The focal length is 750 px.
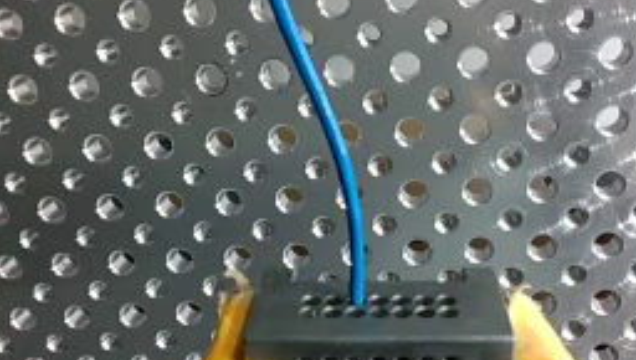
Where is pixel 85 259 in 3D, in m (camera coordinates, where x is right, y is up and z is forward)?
(-0.079, -0.027, 0.260)

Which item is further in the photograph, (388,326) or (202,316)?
(202,316)

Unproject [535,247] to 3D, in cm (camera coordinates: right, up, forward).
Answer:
(7.1, -2.2, 24.0)

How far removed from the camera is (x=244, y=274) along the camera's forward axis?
9.97 inches

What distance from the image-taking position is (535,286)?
0.240 meters

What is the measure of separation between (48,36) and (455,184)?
0.436 feet

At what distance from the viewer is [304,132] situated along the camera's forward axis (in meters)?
0.235

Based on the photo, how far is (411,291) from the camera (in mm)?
125

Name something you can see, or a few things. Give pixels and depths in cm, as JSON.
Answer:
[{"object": "connector", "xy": [378, 331], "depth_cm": 11.5}]

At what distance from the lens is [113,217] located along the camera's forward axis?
25.4 centimetres

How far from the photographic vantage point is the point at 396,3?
219 mm

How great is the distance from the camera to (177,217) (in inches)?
9.83

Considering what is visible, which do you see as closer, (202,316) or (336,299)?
(336,299)

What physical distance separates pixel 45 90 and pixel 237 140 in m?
0.061

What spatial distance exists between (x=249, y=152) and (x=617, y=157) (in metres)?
0.114

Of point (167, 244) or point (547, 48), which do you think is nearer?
point (547, 48)

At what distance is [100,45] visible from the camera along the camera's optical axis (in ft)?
0.774

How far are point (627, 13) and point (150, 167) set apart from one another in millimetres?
152
